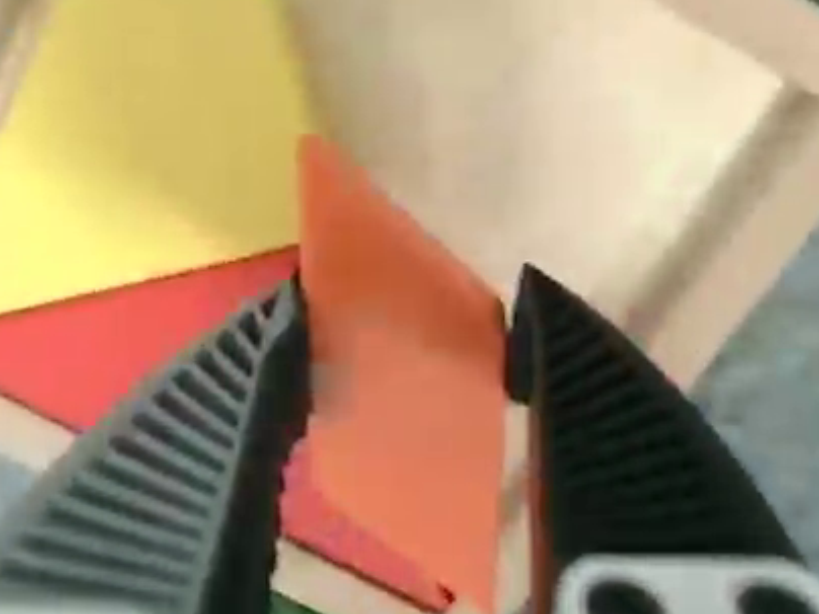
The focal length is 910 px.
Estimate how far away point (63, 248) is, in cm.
13.7
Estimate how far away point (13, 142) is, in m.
0.133
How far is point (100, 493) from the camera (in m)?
0.087
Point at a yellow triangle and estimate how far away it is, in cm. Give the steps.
Location: (138, 167)
Edge pixels: (47, 22), (300, 131)
Size in pixels = √((300 − 47)² + (131 − 22)²) = 275 px
Physical size ≈ 3.8 cm
Distance from the camera = focal length × physical size / size in pixels = 910 × 3.8 / 275 = 12.6 cm
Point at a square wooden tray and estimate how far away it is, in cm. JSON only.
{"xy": [592, 98], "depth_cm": 13.2}
